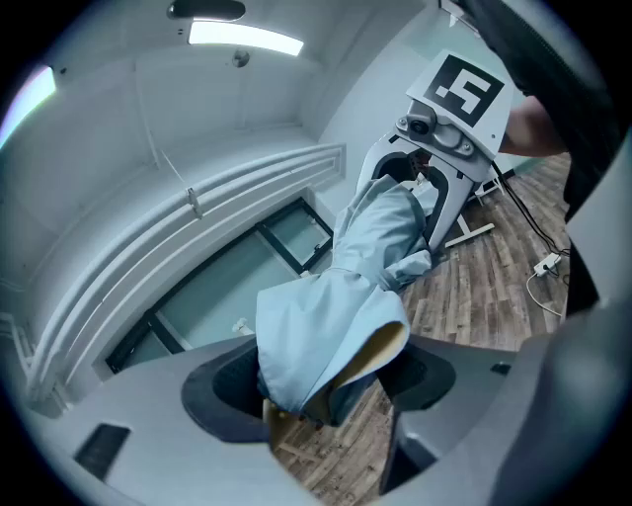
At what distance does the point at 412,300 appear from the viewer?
130.3 cm

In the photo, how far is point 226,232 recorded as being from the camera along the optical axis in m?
1.442

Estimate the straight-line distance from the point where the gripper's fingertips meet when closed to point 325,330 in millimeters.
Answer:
29

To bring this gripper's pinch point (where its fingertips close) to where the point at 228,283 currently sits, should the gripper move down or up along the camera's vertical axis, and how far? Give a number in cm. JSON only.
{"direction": "down", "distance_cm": 28.2}

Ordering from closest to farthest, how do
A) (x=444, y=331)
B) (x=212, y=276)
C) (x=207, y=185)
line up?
(x=444, y=331)
(x=207, y=185)
(x=212, y=276)

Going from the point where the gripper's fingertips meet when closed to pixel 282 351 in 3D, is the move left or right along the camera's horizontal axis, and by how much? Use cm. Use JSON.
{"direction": "left", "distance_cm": 2.8}

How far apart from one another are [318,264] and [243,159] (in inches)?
72.37

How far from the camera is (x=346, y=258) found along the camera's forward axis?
0.425ft

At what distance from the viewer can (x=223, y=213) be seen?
1461 millimetres

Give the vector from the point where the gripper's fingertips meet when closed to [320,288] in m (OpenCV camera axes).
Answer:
(-0.006, -0.029, -0.004)

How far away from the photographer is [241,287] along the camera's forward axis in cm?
164.5

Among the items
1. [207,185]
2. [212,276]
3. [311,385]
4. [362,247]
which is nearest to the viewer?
[311,385]

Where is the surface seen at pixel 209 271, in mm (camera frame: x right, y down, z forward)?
(-1264, 195, 1526)

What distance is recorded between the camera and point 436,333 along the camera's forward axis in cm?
83.5

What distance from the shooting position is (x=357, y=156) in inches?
89.07

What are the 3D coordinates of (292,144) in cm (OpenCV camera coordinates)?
(-42.3, -192.0, 222.6)

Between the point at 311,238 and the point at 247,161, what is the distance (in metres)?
1.456

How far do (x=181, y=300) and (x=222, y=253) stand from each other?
73.5 centimetres

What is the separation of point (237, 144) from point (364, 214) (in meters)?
2.539

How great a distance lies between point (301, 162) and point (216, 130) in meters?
1.374

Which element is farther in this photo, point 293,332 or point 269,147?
point 269,147

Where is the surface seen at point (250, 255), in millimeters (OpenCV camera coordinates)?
(-858, 9, 1815)

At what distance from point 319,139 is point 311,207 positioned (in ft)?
4.734

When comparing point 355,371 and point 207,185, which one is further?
point 207,185

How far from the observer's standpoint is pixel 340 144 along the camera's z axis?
216.1cm

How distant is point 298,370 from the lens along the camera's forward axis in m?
0.069

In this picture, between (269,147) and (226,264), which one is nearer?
(226,264)
